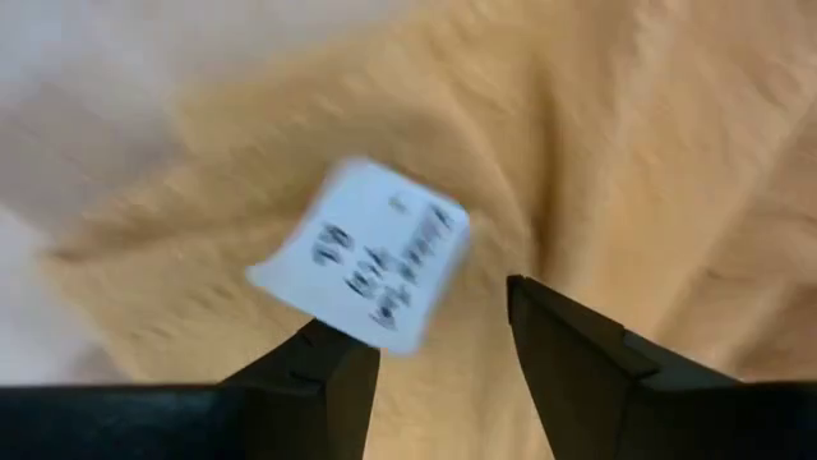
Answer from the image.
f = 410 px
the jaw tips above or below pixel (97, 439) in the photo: above
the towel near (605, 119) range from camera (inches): 5
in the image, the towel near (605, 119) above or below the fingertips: above
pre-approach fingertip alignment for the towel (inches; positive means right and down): (2, -2)
